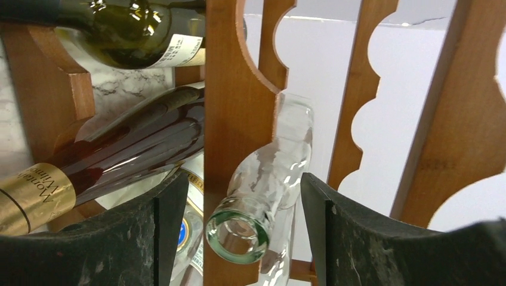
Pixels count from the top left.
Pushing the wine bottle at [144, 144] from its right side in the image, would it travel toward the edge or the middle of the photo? the edge
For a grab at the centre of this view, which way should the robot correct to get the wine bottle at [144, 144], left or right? left
